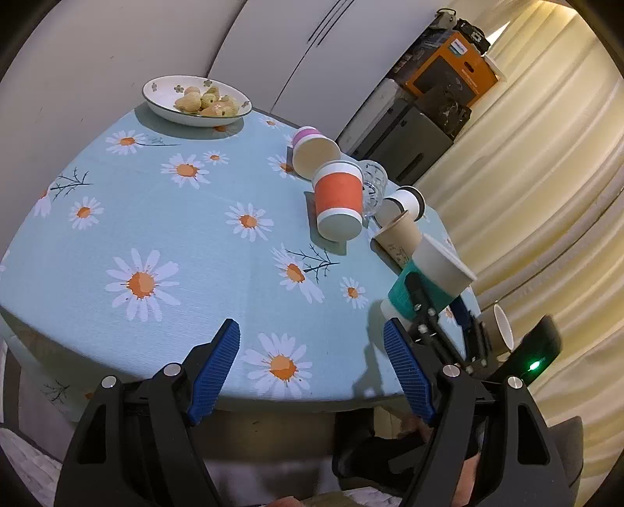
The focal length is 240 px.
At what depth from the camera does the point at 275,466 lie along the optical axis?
0.425m

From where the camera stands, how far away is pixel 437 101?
0.947m

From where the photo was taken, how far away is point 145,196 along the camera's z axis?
0.644 ft

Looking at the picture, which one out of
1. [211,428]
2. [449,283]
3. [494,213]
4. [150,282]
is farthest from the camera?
[494,213]

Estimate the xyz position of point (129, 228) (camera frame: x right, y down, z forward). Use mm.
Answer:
(-167, -29, 171)

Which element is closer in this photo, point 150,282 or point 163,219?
point 150,282

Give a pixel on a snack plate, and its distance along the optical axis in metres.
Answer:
[197,101], 0.288 metres

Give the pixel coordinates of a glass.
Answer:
(374,187)

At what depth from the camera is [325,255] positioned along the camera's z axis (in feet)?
0.952

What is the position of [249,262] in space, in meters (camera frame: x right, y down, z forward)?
(-0.062, 0.002, 0.226)

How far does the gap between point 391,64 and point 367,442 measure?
6.079 feet

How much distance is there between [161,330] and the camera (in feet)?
0.482

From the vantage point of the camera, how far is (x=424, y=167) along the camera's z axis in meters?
1.195

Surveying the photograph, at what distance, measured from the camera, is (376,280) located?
31.5 centimetres

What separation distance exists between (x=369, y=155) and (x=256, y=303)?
4.219 ft

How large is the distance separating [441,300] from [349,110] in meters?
1.584

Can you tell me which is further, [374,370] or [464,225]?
[464,225]

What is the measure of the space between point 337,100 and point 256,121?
1235mm

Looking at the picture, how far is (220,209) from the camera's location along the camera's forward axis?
242mm
